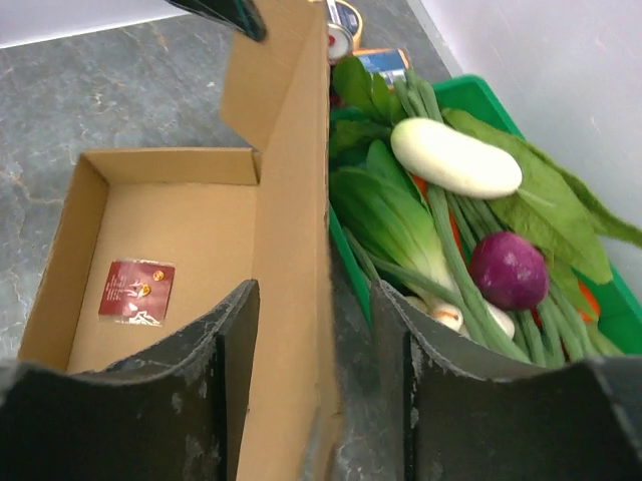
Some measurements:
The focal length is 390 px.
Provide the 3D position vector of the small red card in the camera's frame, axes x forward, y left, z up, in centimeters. (40.3, 18.8, -5.2)
